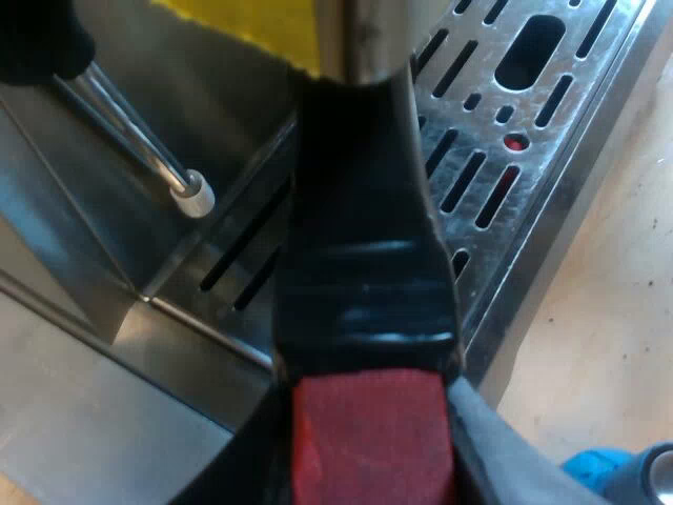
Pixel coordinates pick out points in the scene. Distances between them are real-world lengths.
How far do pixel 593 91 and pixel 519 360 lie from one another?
0.125 meters

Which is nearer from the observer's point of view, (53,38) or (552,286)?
(53,38)

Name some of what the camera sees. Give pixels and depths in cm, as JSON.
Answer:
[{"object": "tabletop", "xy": [620, 316], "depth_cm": 29.7}]

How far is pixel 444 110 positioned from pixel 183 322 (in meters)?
0.146

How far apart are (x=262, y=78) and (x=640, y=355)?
8.01 inches

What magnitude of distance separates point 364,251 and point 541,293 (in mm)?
187

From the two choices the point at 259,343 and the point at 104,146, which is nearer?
the point at 104,146

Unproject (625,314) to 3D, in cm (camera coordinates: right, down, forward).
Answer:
(13.0, 2.1, 29.8)

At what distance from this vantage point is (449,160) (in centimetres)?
27.1

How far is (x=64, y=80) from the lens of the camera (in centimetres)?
15.5

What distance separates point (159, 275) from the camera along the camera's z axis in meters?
0.244

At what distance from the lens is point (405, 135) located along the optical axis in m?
0.103

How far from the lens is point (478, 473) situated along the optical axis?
8.1 cm

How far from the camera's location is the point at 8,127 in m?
0.166

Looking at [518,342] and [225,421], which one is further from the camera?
[518,342]

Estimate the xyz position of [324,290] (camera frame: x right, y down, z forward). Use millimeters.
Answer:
(-3, 3, 89)

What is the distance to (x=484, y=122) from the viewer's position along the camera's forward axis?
28.0 centimetres

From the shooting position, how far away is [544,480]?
0.076m
